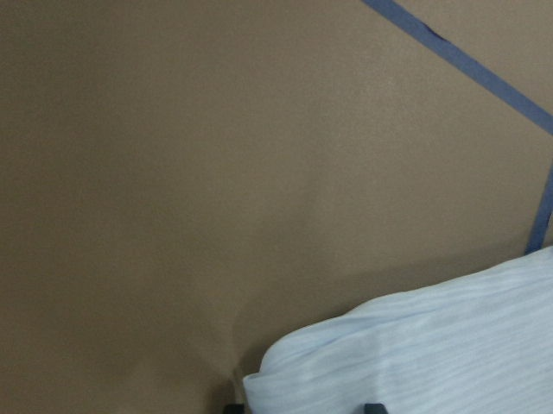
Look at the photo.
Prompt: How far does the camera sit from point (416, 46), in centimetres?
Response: 18.5 centimetres

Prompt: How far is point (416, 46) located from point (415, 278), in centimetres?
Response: 10.6 centimetres

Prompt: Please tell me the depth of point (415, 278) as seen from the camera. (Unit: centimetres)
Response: 17.7 centimetres

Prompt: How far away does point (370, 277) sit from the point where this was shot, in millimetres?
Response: 171 millimetres

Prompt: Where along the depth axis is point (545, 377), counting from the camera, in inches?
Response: 7.4 inches

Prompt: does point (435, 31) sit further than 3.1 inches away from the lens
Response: yep

